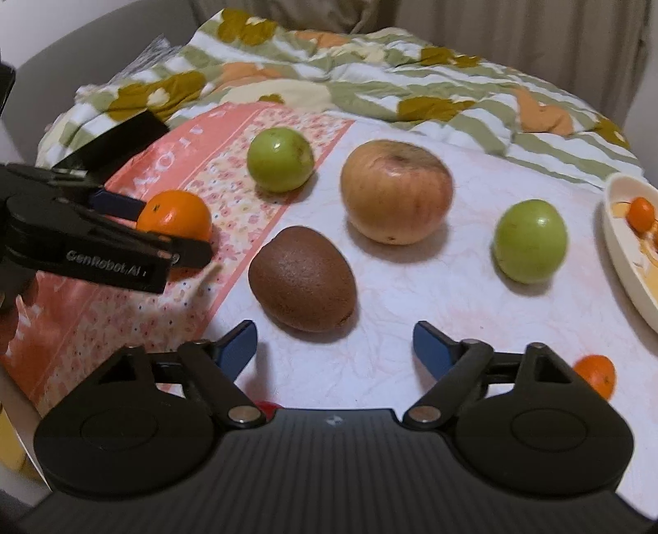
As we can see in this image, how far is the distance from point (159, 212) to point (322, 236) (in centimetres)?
11.0

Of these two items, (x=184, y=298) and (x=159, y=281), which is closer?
(x=159, y=281)

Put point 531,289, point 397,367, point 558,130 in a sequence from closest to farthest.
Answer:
point 397,367 → point 531,289 → point 558,130

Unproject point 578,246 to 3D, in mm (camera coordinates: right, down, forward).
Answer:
(207, -8, 198)

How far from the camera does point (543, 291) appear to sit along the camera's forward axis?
17.9 centimetres

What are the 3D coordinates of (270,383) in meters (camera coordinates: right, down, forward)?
(-0.034, 0.071, 0.158)

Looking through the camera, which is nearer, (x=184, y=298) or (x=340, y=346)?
(x=340, y=346)

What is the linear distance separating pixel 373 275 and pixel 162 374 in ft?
0.462

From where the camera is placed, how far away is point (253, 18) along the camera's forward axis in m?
0.848

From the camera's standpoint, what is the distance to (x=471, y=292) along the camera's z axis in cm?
18.3

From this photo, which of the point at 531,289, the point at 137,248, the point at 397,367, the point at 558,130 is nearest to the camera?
the point at 137,248

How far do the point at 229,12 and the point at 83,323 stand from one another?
46.33 inches

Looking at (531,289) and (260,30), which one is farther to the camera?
(260,30)

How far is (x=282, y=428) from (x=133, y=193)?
29.2cm

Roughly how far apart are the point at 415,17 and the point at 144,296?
1.388 metres

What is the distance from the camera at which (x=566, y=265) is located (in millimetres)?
189

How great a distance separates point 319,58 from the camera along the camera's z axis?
31.54 inches

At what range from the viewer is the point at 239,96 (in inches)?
26.52

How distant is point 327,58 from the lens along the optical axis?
0.793m

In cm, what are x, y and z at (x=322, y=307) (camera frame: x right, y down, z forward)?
(-0.5, 2.6, 15.4)

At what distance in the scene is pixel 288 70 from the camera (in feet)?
2.554

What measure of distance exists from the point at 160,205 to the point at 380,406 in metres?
0.184

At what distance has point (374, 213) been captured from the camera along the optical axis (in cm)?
17.5
